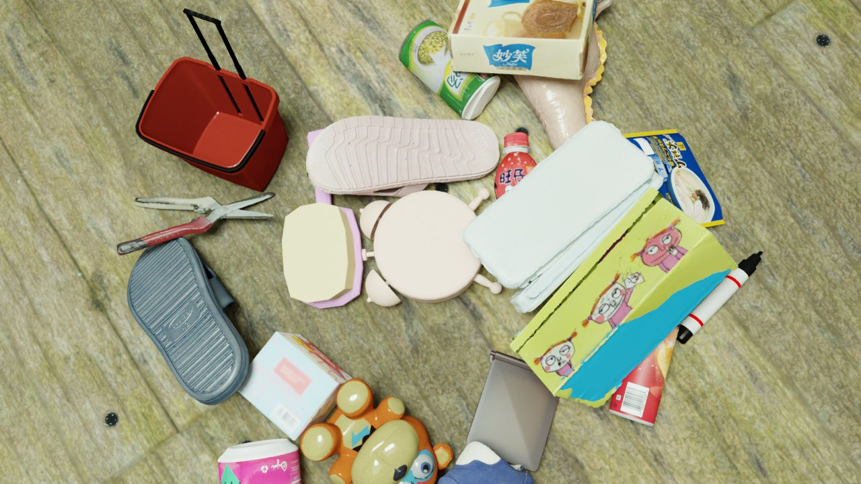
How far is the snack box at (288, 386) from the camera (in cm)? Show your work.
Edge pixels: (254, 357), (325, 418)
True size across the view ≈ 10.7 cm
Size in pixels = √((325 − 254)² + (418 − 357)²) = 94 px
Focal length ≈ 620 px
Depth = focal length × true size ÷ size in pixels = 620 × 10.7 ÷ 94 = 70.6 cm
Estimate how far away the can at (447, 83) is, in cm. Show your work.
Edge pixels: (407, 34), (487, 104)
True size across the view ≈ 13.4 cm
Size in pixels = √((487 − 407)² + (104 − 34)²) = 106 px
Depth = focal length × true size ÷ size in pixels = 620 × 13.4 ÷ 106 = 78.4 cm
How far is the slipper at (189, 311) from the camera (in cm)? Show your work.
Edge pixels: (144, 250), (239, 388)
True size across the view ≈ 19.7 cm
Size in pixels = √((239 − 144)² + (388 − 250)²) = 168 px
Depth = focal length × true size ÷ size in pixels = 620 × 19.7 ÷ 168 = 72.7 cm
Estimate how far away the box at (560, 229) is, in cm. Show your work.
Edge pixels: (492, 276), (628, 140)
True size across the view ≈ 21.2 cm
Size in pixels = √((628 − 492)² + (276 − 140)²) = 192 px
Depth = focal length × true size ÷ size in pixels = 620 × 21.2 ÷ 192 = 68.5 cm
